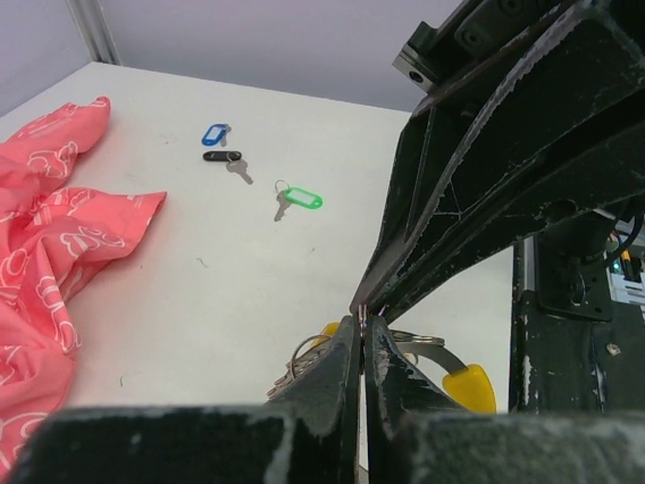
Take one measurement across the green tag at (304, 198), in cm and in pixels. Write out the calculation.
Physical span ≈ 4.9 cm
Opposite edges: (284, 191), (322, 205)
Span in pixels = √((322 - 284)² + (205 - 191)²) = 40 px
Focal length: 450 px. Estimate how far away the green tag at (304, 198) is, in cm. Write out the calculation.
Distance = focal length × physical span / span in pixels = 450 × 4.9 / 40 = 55.1 cm
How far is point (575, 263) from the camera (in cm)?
45.2
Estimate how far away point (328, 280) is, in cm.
43.7
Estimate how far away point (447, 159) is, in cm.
15.3
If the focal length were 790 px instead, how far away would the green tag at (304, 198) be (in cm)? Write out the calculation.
Distance = focal length × physical span / span in pixels = 790 × 4.9 / 40 = 96.8 cm
